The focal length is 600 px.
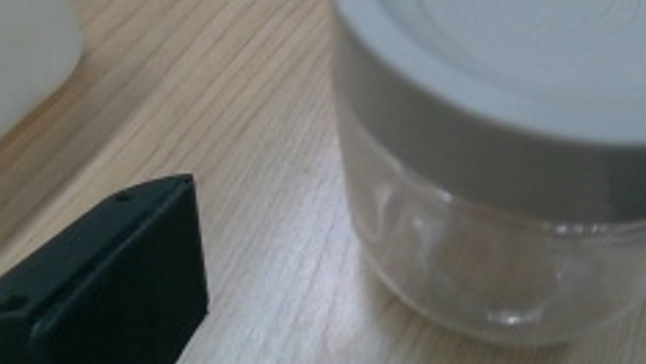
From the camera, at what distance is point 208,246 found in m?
0.165

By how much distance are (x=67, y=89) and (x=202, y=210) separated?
6.9 cm

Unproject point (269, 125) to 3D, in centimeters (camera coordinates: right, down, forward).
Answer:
(-1.6, -1.7, 18.8)

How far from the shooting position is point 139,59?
210mm

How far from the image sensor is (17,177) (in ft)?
0.608

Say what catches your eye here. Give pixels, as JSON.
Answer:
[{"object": "jar", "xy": [556, 81]}]

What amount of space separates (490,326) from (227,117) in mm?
104

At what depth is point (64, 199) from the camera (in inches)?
7.04

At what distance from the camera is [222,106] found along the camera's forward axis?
0.194 m

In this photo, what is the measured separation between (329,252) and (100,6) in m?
0.133

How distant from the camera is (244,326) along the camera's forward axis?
15.1 centimetres

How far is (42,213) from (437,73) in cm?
13.3

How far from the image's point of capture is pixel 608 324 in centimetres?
13.6

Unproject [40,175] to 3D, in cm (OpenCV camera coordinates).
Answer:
(-7.9, -0.2, 18.5)

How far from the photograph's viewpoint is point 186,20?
8.65 inches
